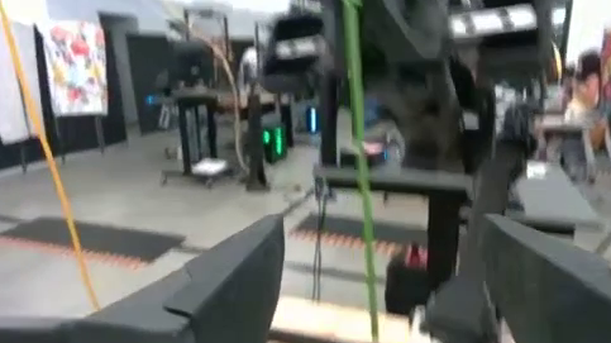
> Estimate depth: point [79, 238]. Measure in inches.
132.3 in
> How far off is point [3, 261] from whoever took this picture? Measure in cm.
302.9 cm
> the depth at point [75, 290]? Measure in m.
2.608 m
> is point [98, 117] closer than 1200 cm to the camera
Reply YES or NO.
YES
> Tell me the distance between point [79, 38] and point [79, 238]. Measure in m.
3.379 m
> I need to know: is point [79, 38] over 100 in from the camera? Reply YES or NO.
YES
